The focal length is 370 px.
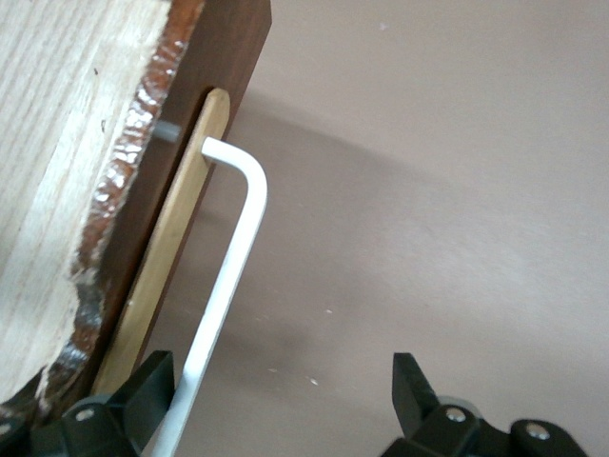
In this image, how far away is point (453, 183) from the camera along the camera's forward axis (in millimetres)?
294

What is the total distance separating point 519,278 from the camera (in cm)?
28.7

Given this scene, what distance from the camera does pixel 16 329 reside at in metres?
0.146

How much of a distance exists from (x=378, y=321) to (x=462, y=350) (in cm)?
6.9

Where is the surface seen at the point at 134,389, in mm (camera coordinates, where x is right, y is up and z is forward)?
(-56, -51, 120)

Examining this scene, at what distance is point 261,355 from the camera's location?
28.5cm

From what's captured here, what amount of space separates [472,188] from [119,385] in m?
0.272

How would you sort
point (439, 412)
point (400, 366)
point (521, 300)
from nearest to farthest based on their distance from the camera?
point (439, 412), point (400, 366), point (521, 300)

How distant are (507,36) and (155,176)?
0.314 meters

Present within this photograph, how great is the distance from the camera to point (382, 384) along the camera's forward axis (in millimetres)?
282

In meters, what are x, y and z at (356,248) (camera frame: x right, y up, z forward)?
(0.038, -0.012, 0.291)

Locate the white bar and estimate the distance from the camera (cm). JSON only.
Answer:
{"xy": [227, 285], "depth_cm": 14.3}

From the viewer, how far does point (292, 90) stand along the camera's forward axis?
30.3 centimetres

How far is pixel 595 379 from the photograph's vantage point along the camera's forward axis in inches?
10.99

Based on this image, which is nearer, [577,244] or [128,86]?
[128,86]

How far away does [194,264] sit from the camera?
0.292m

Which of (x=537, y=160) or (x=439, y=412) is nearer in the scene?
(x=439, y=412)

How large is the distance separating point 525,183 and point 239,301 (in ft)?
0.809
